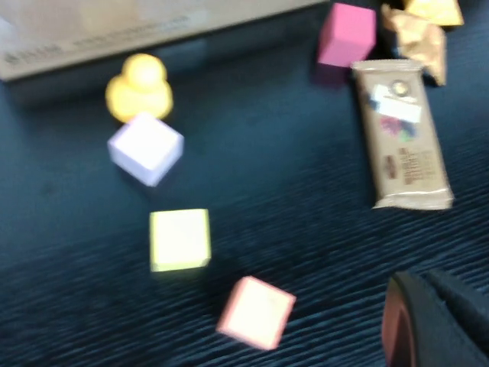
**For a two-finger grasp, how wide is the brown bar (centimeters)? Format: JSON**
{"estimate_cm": 5.9}

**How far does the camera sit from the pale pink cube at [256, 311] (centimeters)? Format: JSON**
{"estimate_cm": 30.6}

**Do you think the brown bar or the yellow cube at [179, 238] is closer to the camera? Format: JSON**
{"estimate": "yellow cube"}

